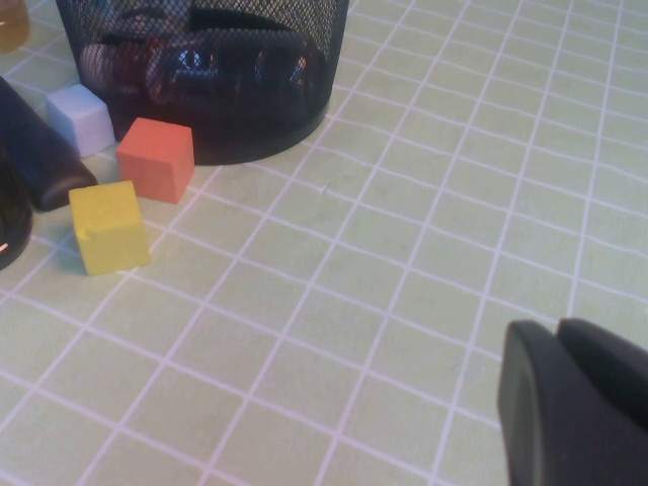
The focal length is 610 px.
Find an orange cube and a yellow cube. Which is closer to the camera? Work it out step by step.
Orange cube: pixel (156, 149), depth ≈ 38.5 cm
Yellow cube: pixel (108, 227), depth ≈ 33.8 cm
Depths: 33.8 < 38.5
Closer: yellow cube
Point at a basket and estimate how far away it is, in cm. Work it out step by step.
Pixel: (239, 71)
Endpoints: (81, 82), (332, 82)
Size in pixels = 332 - 81 = 251 px
Physical size ≈ 17.6 cm
Distance from the camera = focal length · physical size / size in pixels = 610 · 17.6 / 251 = 42.8 cm
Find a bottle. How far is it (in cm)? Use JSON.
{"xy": [16, 17], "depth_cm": 48.6}
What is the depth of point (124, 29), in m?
0.400
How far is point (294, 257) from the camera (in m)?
0.381
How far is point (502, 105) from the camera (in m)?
0.507
